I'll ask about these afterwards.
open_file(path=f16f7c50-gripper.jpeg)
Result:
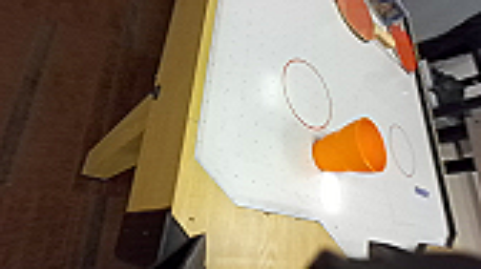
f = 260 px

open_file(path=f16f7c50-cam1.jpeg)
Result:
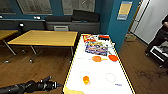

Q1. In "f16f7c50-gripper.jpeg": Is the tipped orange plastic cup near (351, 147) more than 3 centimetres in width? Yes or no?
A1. yes

